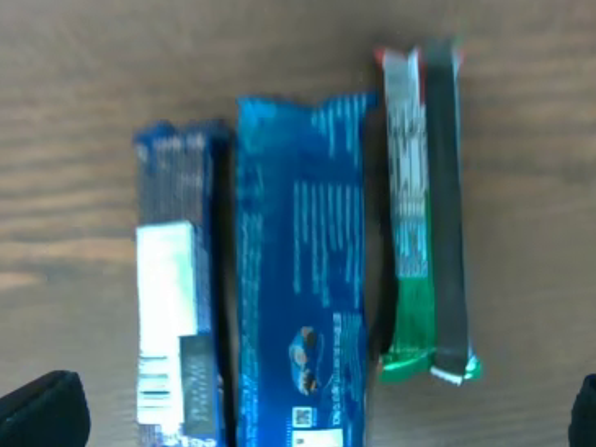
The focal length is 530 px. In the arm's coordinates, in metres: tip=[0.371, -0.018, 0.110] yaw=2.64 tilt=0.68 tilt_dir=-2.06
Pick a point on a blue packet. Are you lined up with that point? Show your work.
Blue packet: pixel (299, 314)
Spot straight below the gripper: (323, 375)
Gap right in the picture ≈ -0.008 m
Gap up in the picture ≈ 0.018 m
Picture right, in the arm's axes = (cos(yaw), sin(yaw)) = (cos(2.64), sin(2.64)) = (-0.877, 0.481)
Picture up, in the arm's axes = (-sin(yaw), cos(yaw)) = (-0.481, -0.877)
Move = gap right · picture right + gap up · picture up = -0.008 · (-0.877, 0.481) + 0.018 · (-0.481, -0.877) = (-0.002, -0.020) m
Target = tip + move = (0.371, -0.018) + (-0.002, -0.020) = (0.369, -0.038) m
Distance to move = √((-0.002)² + (-0.020)²) = 0.02010 m
Lined up (within 0.02 m)? 0.02010 ≥ 0.02, so no
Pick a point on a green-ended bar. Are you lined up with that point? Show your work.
Green-ended bar: pixel (426, 216)
Spot straight below the gripper: (323, 375)
Gap right in the picture ≈ 0.039 m
Gap up in the picture ≈ 0.057 m
Picture right, in the arm's axes = (cos(yaw), sin(yaw)) = (cos(2.64), sin(2.64)) = (-0.877, 0.481)
Picture up, in the arm's axes = (-sin(yaw), cos(yaw)) = (-0.481, -0.877)
Move = gap right · picture right + gap up · picture up = 0.039 · (-0.877, 0.481) + 0.057 · (-0.481, -0.877) = (-0.062, -0.031) m
Target = tip + move = (0.371, -0.018) + (-0.062, -0.031) = (0.309, -0.049) m
Distance to move = √((-0.062)² + (-0.031)²) = 0.069 m
Lined up (within 0.02 m)? 0.069 ≥ 0.02, so no
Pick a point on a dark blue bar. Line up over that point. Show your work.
Dark blue bar: pixel (177, 297)
Spot straight below the gripper: (323, 375)
Gap right in the picture ≈ -0.054 m
Gap up in the picture ≈ 0.025 m
Picture right, in the arm's axes = (cos(yaw), sin(yaw)) = (cos(2.64), sin(2.64)) = (-0.877, 0.481)
Picture up, in the arm's axes = (-sin(yaw), cos(yaw)) = (-0.481, -0.877)
Move = gap right · picture right + gap up · picture up = -0.054 · (-0.877, 0.481) + 0.025 · (-0.481, -0.877) = (0.035, -0.048) m
Target = tip + move = (0.371, -0.018) + (0.035, -0.048) = (0.406, -0.066) m
Distance to move = √(0.035² + (-0.048)²) = 0.059 m
Lined up to begin with (within 0.02 m)? 0.059 ≥ 0.02, so no
